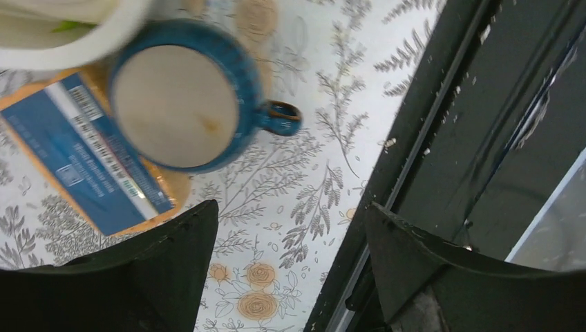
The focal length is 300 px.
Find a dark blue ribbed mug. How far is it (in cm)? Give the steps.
Position in the image: (271, 115)
Opposite edges: (138, 151), (249, 55)
Size in pixels = sqrt((249 - 138)^2 + (151 - 55)^2) = 147 px
Actual size ≈ 7.8 cm
Depth = focal length * actual size / size in pixels = 300 * 7.8 / 147 = 15.9 cm
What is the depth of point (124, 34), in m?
0.120
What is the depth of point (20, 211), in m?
0.241
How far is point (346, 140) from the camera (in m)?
0.226
